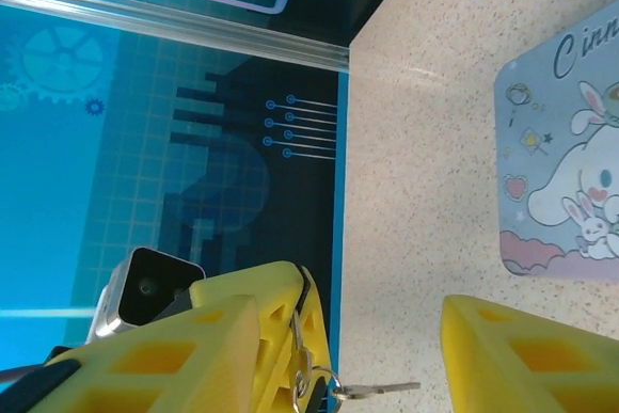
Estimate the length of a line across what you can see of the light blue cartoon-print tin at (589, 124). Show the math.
Physical size: about 12.6 cm
Opposite edges: (589, 18), (589, 278)
Size in pixels = 278 - 18 = 260 px
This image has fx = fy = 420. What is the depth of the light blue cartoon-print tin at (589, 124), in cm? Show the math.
Distance from the camera = focal length * physical size / size in pixels = 420 * 12.6 / 260 = 20.4 cm
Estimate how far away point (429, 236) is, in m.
0.46
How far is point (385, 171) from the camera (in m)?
0.58
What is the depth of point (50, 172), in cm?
65.2
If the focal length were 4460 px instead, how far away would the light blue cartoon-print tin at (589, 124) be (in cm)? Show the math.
Distance from the camera = focal length * physical size / size in pixels = 4460 * 12.6 / 260 = 216.1 cm
